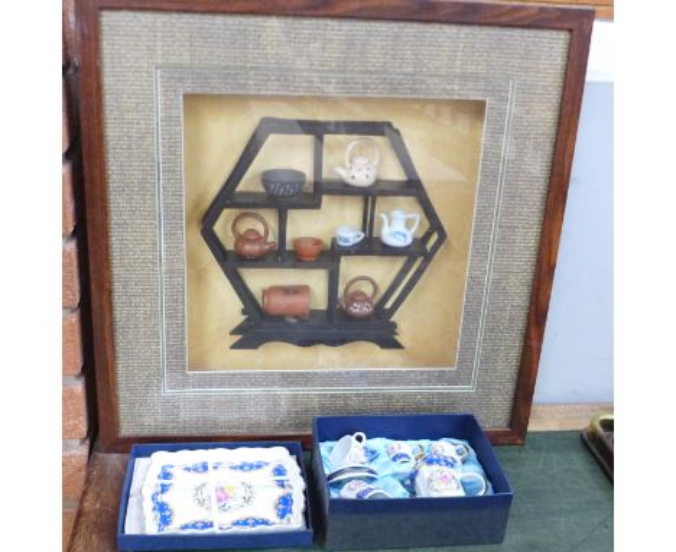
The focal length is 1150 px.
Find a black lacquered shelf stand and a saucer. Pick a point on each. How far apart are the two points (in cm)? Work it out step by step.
Black lacquered shelf stand: pixel (330, 259), depth ≈ 116.2 cm
Saucer: pixel (351, 476), depth ≈ 110.4 cm
Offset in the image plane ≈ 21.0 cm
Depth offset = 116.2 - 110.4 = 5.8 cm
Distance = sqrt(offset in the image plane^2 + depth offset^2) = sqrt(21.0^2 + 5.8^2) = 21.8 cm
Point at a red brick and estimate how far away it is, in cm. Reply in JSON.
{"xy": [67, 201], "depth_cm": 107.6}
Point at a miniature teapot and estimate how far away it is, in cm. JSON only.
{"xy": [360, 165], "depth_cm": 112.0}
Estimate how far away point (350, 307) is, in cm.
117.7
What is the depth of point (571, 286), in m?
1.263
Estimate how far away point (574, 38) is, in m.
1.083
